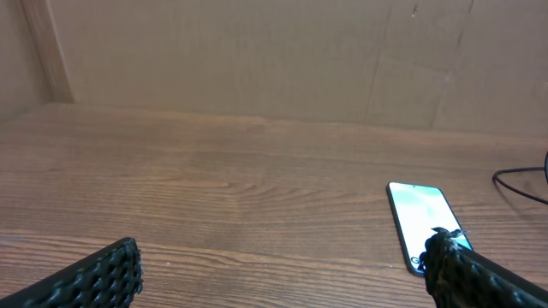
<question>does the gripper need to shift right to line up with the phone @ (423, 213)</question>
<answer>Yes</answer>
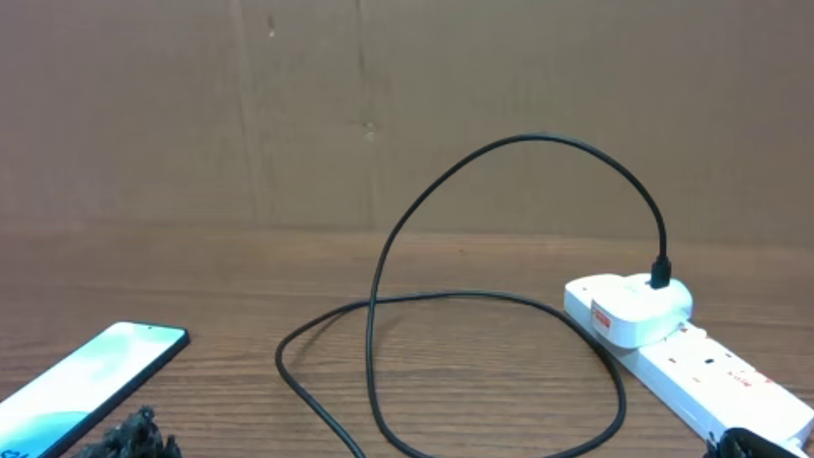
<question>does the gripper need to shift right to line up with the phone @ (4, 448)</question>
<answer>No</answer>
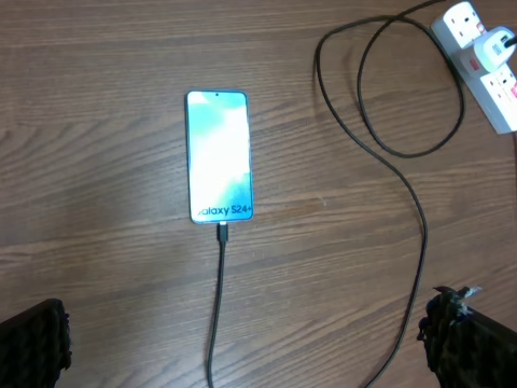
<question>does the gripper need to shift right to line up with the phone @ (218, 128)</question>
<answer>No</answer>
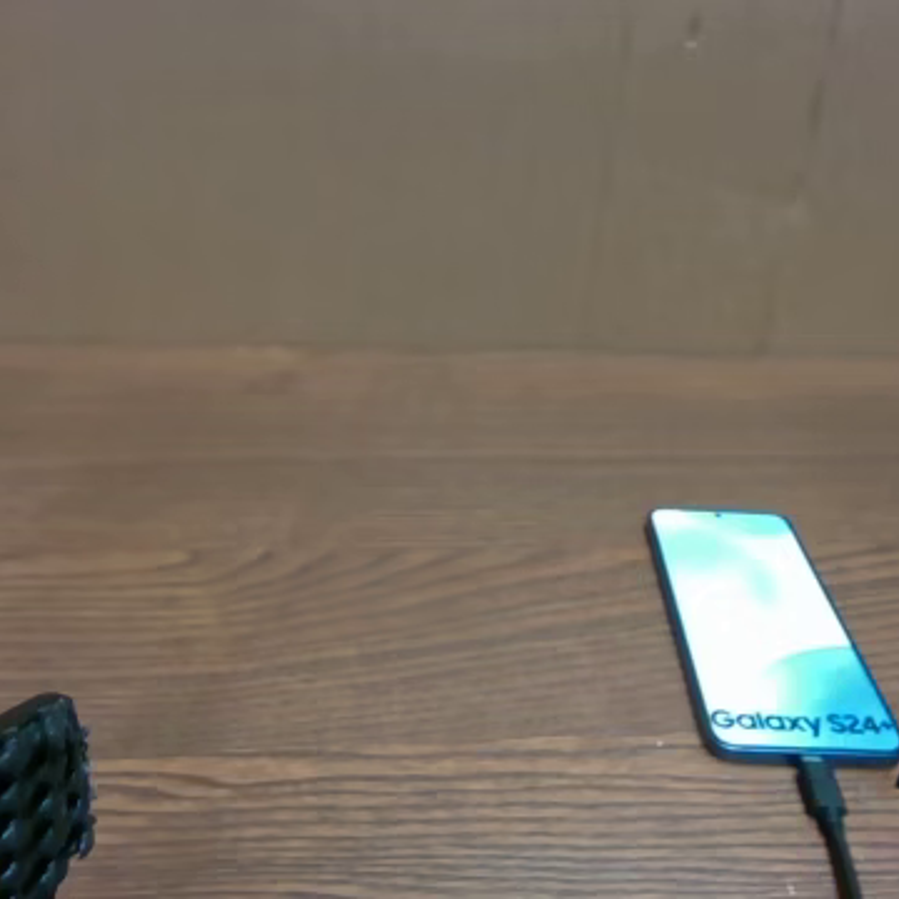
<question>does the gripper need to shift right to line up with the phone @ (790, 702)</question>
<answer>Yes</answer>
